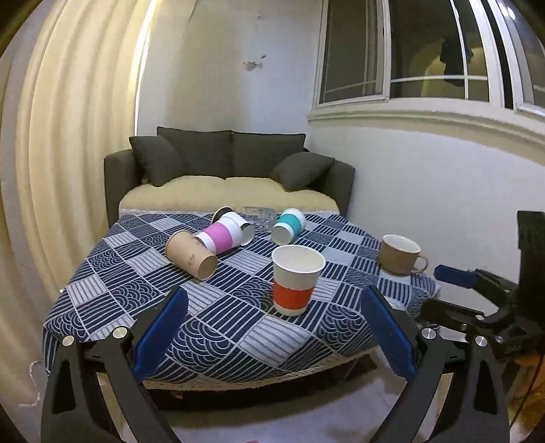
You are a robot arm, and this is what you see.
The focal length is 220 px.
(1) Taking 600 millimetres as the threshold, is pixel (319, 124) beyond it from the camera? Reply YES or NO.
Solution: YES
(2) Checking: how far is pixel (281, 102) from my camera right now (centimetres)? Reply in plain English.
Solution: The camera sees pixel (281, 102) at a depth of 152.0 centimetres.
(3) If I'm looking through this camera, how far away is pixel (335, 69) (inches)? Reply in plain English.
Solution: The distance between the lens and pixel (335, 69) is 47.7 inches.
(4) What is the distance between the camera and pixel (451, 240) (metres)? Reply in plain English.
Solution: In camera coordinates, pixel (451, 240) has a depth of 0.591 metres.
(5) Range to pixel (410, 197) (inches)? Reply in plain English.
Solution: The range from the camera to pixel (410, 197) is 31.1 inches.
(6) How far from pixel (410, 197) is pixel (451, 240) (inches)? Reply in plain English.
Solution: Straight-line distance, pixel (451, 240) to pixel (410, 197): 10.6 inches.
